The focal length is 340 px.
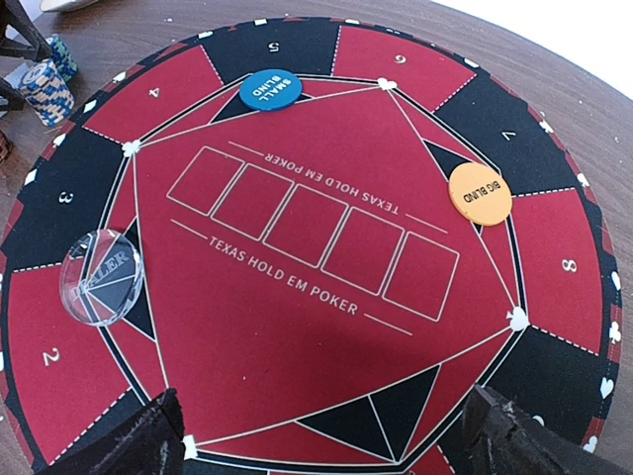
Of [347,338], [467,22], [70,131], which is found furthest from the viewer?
[467,22]

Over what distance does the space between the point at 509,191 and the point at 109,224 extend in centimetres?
27.9

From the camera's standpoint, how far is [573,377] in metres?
0.159

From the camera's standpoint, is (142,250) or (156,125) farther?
(156,125)

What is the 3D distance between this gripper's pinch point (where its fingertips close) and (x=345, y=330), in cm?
8.1

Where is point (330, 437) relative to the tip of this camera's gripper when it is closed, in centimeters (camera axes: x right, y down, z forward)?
(0.3, 4.7, 5.6)

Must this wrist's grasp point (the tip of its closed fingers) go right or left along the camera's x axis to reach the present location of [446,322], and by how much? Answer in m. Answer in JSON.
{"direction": "right", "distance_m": 0.069}

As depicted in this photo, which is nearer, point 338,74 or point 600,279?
point 600,279

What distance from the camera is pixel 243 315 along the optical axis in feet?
0.569

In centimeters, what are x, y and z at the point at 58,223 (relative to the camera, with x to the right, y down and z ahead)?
(-19.0, -0.8, 19.2)

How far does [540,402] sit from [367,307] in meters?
0.125

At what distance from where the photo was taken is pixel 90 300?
0.543ft

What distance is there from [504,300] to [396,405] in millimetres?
91

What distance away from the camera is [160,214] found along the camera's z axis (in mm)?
197

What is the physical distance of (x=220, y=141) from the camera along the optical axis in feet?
0.732

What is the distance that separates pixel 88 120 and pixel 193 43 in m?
0.126

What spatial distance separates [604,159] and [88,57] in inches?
22.04

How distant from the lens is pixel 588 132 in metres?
0.258

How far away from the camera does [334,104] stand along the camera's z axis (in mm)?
241

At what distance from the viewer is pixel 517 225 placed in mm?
204

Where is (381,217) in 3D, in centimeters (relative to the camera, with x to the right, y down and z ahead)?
(3.6, -1.1, 20.2)

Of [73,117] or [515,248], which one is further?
[73,117]

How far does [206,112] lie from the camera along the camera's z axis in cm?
23.5

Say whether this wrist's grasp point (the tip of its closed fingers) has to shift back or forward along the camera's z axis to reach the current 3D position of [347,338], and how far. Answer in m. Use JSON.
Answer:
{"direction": "forward", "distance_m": 0.078}

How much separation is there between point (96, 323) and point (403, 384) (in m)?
0.177

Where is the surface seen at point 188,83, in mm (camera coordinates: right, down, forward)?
(-113, -128, 250)

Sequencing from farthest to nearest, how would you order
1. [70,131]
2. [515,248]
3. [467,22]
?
[467,22] > [70,131] > [515,248]
